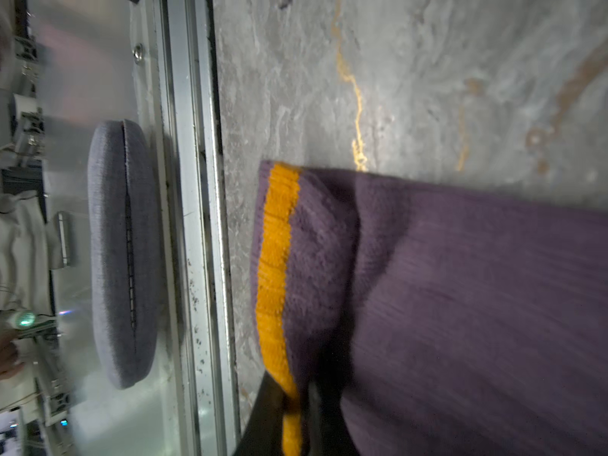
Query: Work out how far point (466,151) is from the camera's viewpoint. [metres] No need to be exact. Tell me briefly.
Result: Depth: 0.07 m.
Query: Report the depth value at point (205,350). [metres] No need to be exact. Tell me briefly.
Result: Roughly 0.15 m from the viewpoint.
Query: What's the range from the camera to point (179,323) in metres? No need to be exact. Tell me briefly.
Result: Somewhere near 0.17 m.
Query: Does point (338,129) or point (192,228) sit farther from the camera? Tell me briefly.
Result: Point (192,228) is deeper.
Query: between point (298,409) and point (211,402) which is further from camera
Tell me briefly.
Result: Point (211,402) is more distant.
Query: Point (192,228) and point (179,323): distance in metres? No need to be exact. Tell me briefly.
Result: Around 0.07 m, point to point.
